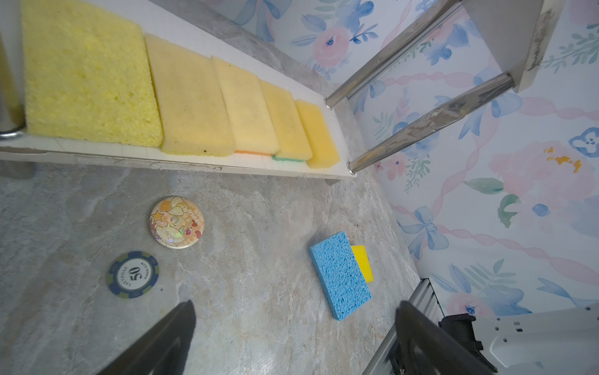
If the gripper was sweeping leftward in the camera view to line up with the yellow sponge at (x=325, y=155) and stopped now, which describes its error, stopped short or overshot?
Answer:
overshot
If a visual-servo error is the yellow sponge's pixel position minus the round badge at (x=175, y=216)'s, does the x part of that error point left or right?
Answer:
right
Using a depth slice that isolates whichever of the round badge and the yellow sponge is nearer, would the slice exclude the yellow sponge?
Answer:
yes
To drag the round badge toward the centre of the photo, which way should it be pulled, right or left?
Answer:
right
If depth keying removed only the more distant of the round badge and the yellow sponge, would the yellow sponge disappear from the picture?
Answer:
yes
